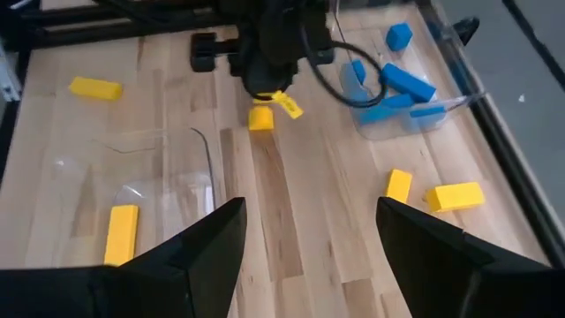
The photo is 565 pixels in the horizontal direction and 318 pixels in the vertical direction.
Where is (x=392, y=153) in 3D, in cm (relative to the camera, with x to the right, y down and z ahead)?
(15.8, -1.1, 43.5)

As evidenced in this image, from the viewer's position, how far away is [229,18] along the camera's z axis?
0.53 meters

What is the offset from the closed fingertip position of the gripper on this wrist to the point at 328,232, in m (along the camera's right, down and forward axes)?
(0.044, 0.079, 0.278)

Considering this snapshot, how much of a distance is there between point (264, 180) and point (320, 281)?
15.5 centimetres

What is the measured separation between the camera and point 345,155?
1.423 feet

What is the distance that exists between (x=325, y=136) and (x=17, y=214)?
1.466 ft

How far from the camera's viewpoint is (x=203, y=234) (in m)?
0.07

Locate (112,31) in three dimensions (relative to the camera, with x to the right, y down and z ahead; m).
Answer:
(-0.316, -0.231, 0.510)

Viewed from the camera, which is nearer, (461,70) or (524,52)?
(461,70)

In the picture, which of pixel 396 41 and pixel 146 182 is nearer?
pixel 146 182

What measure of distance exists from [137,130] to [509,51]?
2034 mm

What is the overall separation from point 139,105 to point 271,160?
0.24 meters

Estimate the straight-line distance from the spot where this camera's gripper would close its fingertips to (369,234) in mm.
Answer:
306

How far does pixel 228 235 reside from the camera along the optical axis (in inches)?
3.24

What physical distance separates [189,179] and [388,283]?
30.4 centimetres

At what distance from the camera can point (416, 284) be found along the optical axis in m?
0.08

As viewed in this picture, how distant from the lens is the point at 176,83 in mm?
482

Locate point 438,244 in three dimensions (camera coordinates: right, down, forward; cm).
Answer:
(3.7, 2.1, 7.0)

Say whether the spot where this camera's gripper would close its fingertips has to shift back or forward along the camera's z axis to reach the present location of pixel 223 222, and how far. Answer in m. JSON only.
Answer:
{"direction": "back", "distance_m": 0.027}

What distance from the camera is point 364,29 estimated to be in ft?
1.76

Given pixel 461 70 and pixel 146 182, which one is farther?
pixel 461 70

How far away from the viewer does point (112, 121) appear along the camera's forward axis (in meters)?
0.45

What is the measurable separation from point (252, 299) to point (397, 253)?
12.20 inches

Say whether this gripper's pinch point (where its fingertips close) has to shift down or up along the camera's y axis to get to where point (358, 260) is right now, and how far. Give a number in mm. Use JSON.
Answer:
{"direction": "down", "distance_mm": 112}

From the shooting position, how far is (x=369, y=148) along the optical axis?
43.8 centimetres

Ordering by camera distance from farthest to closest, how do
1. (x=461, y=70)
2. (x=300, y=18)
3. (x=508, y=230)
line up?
(x=461, y=70) > (x=508, y=230) > (x=300, y=18)

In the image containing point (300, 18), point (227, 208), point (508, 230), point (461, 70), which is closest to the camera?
point (227, 208)
